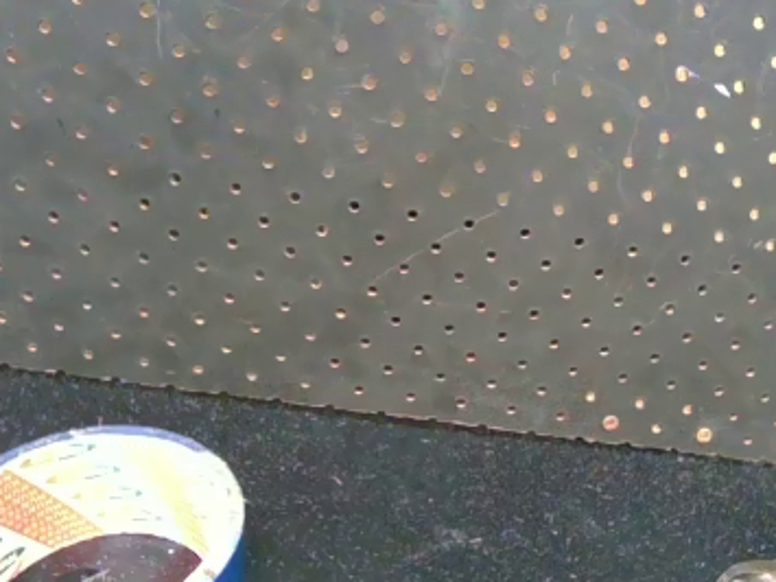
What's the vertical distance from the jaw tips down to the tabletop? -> 5.5 inches.
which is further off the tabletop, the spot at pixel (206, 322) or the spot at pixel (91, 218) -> The spot at pixel (91, 218).
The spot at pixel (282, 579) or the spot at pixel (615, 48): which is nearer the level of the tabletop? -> The spot at pixel (282, 579).
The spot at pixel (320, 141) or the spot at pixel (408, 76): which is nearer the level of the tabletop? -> The spot at pixel (320, 141).
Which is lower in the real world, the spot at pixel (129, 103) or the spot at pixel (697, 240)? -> The spot at pixel (697, 240).
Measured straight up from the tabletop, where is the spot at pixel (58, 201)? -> 3.4 inches.
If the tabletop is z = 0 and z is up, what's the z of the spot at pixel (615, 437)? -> 0.0 inches.
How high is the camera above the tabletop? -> 8.5 inches.
